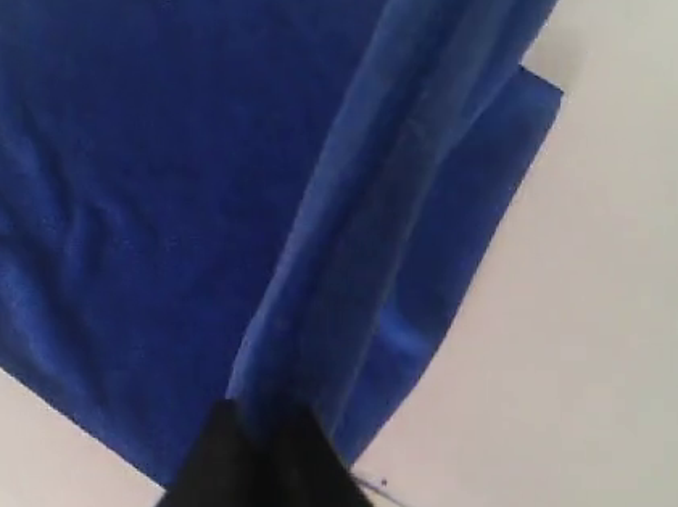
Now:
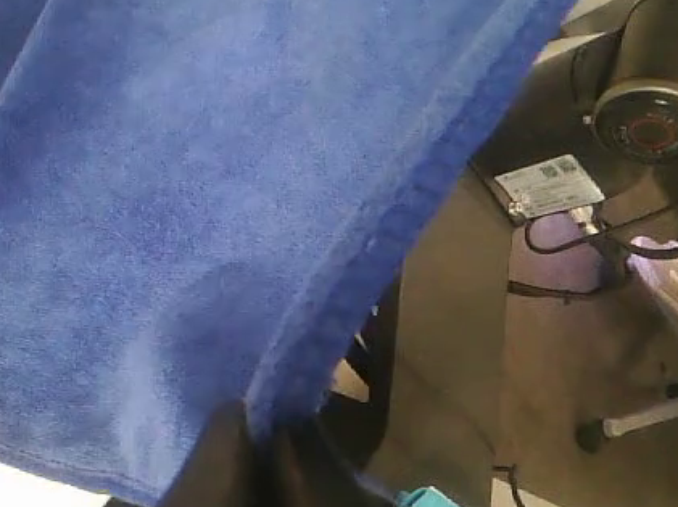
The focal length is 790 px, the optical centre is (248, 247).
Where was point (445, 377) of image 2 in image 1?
out of view
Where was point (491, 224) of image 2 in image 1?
out of view
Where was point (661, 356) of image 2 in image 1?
out of view
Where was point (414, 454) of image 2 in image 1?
out of view
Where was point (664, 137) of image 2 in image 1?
out of view
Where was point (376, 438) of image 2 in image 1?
out of view
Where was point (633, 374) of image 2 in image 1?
out of view
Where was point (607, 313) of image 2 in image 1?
out of view
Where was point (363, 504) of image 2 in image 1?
on the gripper
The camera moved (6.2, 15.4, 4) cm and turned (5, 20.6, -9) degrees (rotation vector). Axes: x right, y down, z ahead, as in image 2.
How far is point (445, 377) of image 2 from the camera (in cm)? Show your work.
In image 1: out of view, so can't triangulate
Estimated depth ~ 51.6 cm
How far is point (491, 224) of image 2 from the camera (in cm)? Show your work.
In image 1: out of view, so can't triangulate
Estimated depth ~ 51.6 cm
